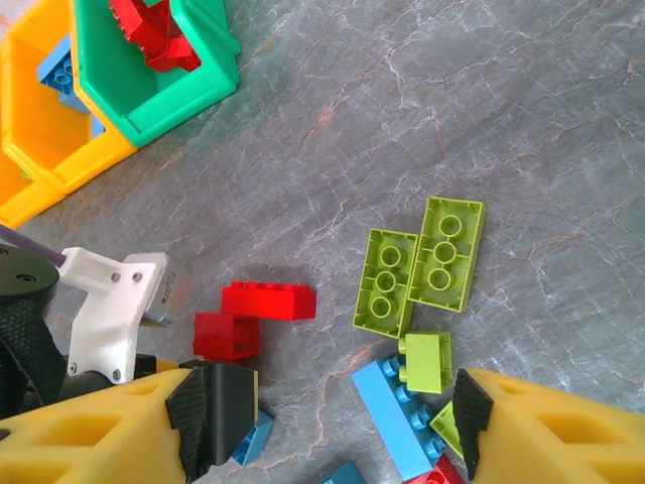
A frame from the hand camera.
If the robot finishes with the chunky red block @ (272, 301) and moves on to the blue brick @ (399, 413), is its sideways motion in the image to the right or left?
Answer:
right
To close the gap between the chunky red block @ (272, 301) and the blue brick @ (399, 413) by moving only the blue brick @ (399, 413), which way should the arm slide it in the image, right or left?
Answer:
left
